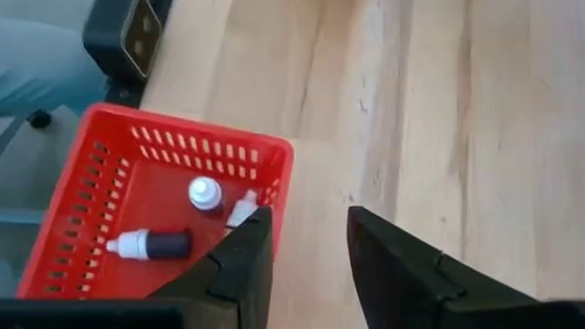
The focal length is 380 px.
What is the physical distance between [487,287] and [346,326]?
18.4 centimetres

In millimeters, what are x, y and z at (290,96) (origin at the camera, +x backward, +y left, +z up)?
(-267, 2, 48)

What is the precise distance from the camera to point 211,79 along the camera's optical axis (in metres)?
0.266

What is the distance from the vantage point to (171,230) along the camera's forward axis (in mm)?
226

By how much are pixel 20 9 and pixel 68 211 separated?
1336mm

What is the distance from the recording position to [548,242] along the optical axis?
0.255 m

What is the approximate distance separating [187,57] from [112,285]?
160 mm

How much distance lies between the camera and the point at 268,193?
227 millimetres

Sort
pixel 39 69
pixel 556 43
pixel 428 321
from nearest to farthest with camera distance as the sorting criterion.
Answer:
pixel 428 321 → pixel 556 43 → pixel 39 69

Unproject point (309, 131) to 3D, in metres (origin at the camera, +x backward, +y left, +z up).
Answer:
(-0.262, -0.011, 0.023)

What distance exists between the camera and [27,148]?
38.74 inches

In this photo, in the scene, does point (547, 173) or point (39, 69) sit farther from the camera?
point (39, 69)

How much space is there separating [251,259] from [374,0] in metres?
0.277

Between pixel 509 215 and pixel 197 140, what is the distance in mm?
209

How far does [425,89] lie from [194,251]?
0.646ft

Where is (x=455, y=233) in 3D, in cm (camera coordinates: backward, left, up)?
(-25.1, -10.5, -4.5)

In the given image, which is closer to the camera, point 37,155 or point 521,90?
point 521,90

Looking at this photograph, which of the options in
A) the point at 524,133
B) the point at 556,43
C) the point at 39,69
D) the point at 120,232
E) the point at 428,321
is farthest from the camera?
the point at 39,69

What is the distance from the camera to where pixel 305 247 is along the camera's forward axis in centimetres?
24.0

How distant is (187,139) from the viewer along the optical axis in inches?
8.21

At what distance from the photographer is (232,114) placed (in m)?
0.260

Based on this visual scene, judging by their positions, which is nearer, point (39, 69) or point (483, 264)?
point (483, 264)

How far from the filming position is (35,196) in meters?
0.956
